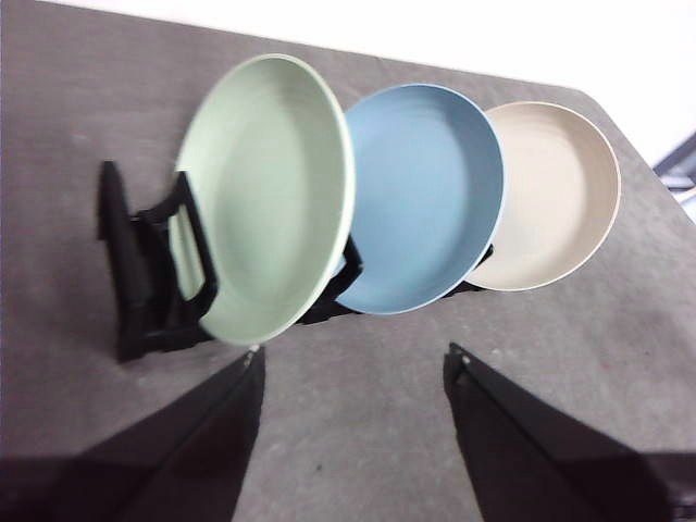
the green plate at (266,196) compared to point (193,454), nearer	Point (193,454)
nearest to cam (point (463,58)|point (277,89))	Point (277,89)
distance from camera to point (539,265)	49.5 centimeters
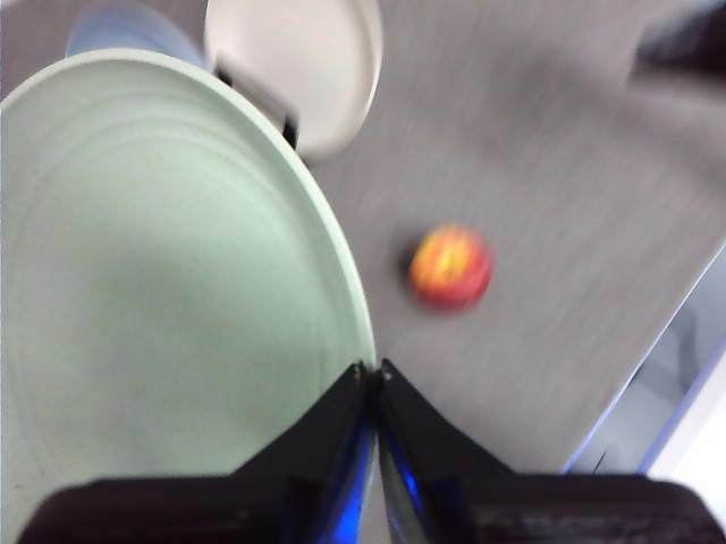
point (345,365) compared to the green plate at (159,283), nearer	Point (345,365)
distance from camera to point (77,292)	19.1 centimeters
